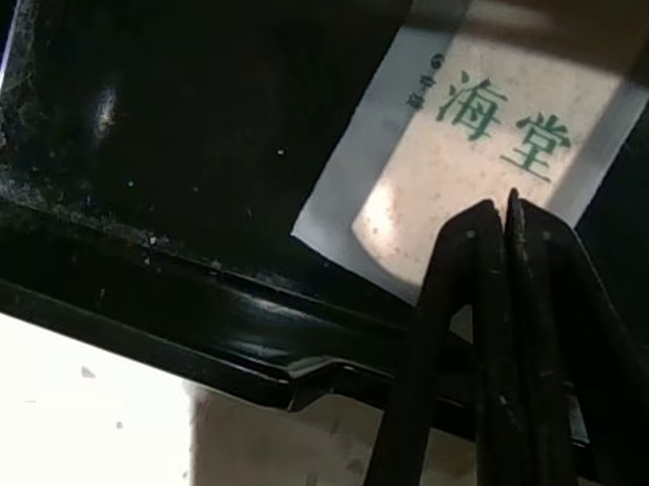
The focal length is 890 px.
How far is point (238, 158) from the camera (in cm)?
14.9
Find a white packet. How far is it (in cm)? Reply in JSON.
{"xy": [518, 73], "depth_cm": 12.9}
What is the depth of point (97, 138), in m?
0.15
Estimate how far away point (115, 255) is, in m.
0.15
